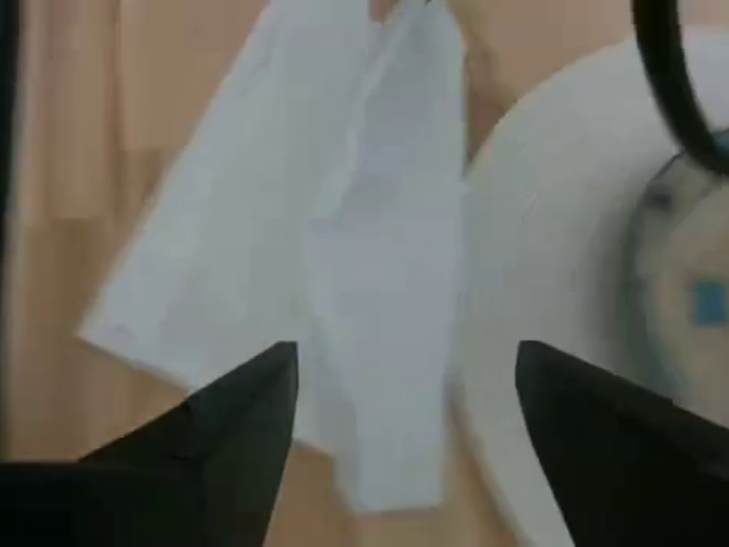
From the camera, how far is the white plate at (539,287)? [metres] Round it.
Roughly 0.24 metres from the viewpoint.
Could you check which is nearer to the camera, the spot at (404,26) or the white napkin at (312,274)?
Pretty sure it's the white napkin at (312,274).
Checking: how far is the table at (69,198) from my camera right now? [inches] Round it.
I'd estimate 10 inches.
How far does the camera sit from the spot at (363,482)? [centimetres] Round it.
Estimated at 21 centimetres.
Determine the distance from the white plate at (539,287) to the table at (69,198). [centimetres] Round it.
The distance is about 24 centimetres.
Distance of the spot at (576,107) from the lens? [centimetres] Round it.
That's 28 centimetres.
